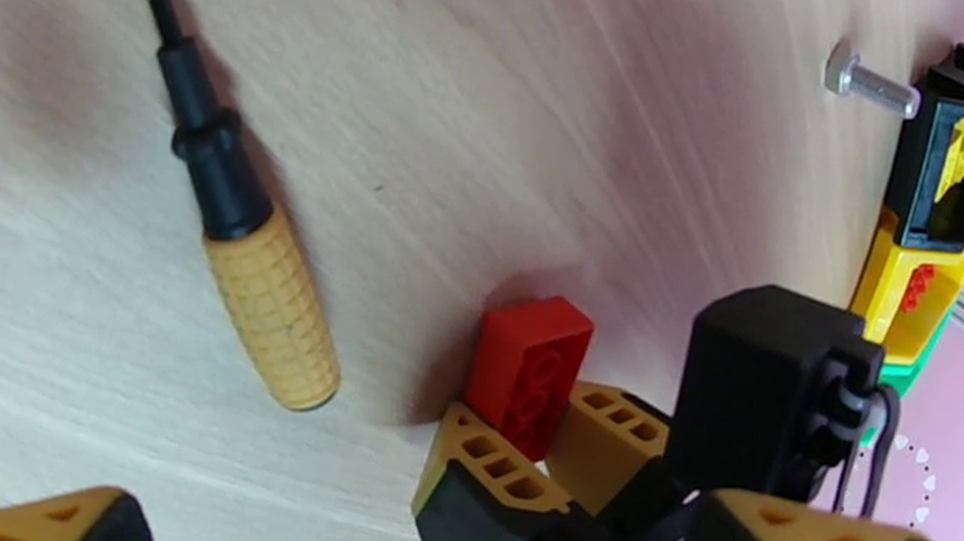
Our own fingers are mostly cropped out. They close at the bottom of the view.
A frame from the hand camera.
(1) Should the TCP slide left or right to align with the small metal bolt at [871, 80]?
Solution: Right, that's it.
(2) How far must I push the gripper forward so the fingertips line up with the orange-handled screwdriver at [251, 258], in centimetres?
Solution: It's 6.0 centimetres.
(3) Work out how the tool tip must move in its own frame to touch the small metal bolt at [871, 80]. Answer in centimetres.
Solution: The gripper should go 21.6 centimetres to the right, 2.8 centimetres up and 18.8 centimetres forward.
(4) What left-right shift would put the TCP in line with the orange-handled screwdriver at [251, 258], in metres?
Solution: 0.036 metres to the left.
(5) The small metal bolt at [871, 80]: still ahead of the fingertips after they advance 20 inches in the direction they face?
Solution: No.
